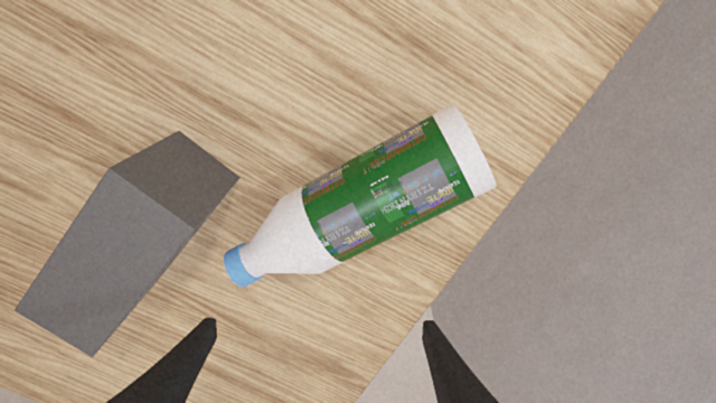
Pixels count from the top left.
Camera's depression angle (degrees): 68
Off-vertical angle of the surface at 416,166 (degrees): 62
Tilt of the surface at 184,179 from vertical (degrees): 0
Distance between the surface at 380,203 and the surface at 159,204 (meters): 0.128
